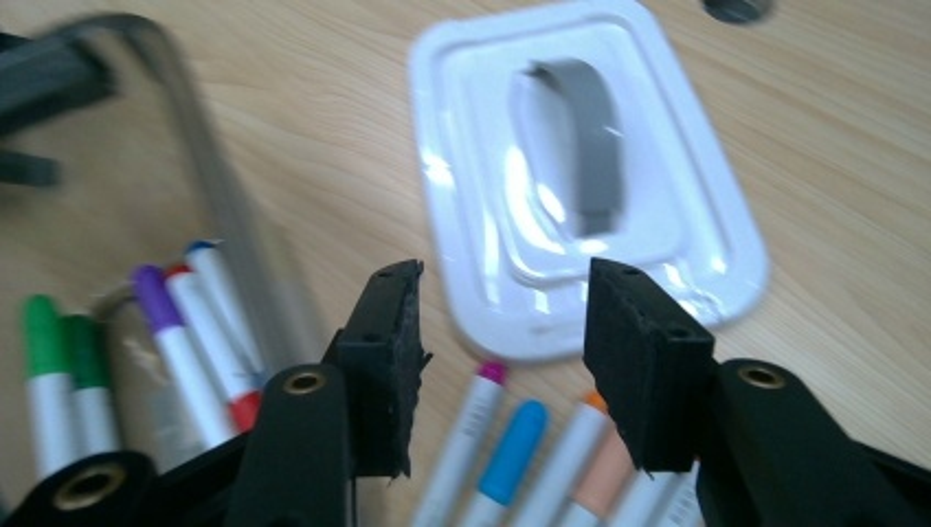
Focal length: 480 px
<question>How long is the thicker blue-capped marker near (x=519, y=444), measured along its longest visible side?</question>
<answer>It's 0.046 m long.</answer>
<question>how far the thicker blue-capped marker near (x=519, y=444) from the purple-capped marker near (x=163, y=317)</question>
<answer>My estimate is 0.192 m.</answer>
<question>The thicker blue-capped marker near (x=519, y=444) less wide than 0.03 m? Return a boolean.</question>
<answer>true</answer>
